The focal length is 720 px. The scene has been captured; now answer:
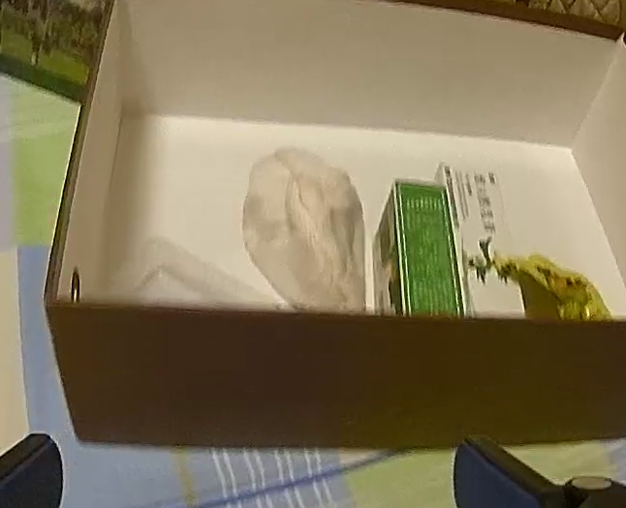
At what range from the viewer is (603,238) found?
1.580 ft

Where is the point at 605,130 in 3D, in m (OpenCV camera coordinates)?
(0.212, -0.090, 0.488)

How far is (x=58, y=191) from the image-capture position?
1.409ft

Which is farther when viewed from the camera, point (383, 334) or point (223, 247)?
point (223, 247)

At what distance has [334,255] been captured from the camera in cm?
36.0

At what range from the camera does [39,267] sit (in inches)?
15.42

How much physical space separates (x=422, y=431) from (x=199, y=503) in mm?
112

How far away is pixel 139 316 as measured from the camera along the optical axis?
24.9cm

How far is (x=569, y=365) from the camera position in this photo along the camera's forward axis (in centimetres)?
30.0

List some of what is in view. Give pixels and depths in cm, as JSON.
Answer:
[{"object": "brown box", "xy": [405, 379], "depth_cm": 29.8}, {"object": "yellow packet", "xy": [565, 287], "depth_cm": 40.1}, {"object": "green carton", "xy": [420, 249], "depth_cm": 36.9}, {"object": "white carton", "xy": [487, 239], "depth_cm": 42.2}]

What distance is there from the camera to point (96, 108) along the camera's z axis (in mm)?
348

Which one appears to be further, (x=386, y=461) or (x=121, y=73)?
(x=121, y=73)

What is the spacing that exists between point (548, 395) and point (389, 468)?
0.290ft

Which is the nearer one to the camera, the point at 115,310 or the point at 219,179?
the point at 115,310

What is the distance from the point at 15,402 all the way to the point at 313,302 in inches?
6.44

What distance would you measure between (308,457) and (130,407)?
96 mm

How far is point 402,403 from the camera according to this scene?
31.5cm

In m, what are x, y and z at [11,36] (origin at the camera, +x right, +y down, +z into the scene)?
(-0.210, -0.155, 0.461)
